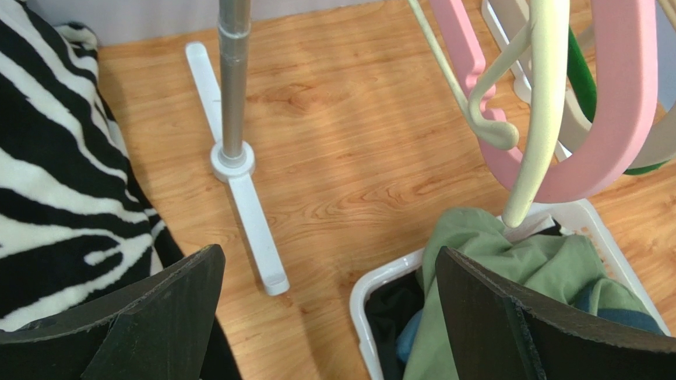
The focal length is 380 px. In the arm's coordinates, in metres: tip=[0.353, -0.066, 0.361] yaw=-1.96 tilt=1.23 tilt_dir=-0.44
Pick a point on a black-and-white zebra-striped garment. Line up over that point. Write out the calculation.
Black-and-white zebra-striped garment: at (23, 171)
Spot straight below the gripper: (287, 319)
Offset right in the picture ≈ -0.226 m
Offset up in the picture ≈ 0.096 m
Picture right, in the arm's axes = (cos(yaw), sin(yaw)) = (cos(-1.96), sin(-1.96)) = (-0.379, -0.925)
Picture up, in the arm's axes = (-sin(yaw), cos(yaw)) = (0.925, -0.379)
Move = offset right × picture right + offset up × picture up = -0.226 × (-0.379, -0.925) + 0.096 × (0.925, -0.379) = (0.174, 0.173) m
Goal = tip + move = (0.353, -0.066) + (0.174, 0.173) = (0.527, 0.107) m
Distance to move = √(0.174² + 0.173²) = 0.245 m
Lined up already (within 0.02 m)? 0.245 ≥ 0.02, so no
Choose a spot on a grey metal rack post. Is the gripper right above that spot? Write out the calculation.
Grey metal rack post: at (232, 74)
Spot straight below the gripper: (287, 319)
Offset right in the picture ≈ -0.068 m
Offset up in the picture ≈ 0.185 m
Picture right, in the arm's axes = (cos(yaw), sin(yaw)) = (cos(-1.96), sin(-1.96)) = (-0.379, -0.925)
Picture up, in the arm's axes = (-sin(yaw), cos(yaw)) = (0.925, -0.379)
Move = offset right × picture right + offset up × picture up = -0.068 × (-0.379, -0.925) + 0.185 × (0.925, -0.379) = (0.197, -0.007) m
Goal = tip + move = (0.353, -0.066) + (0.197, -0.007) = (0.550, -0.073) m
Distance to move = √(0.197² + (-0.007)²) = 0.197 m
Lined up (within 0.02 m)? 0.197 ≥ 0.02, so no
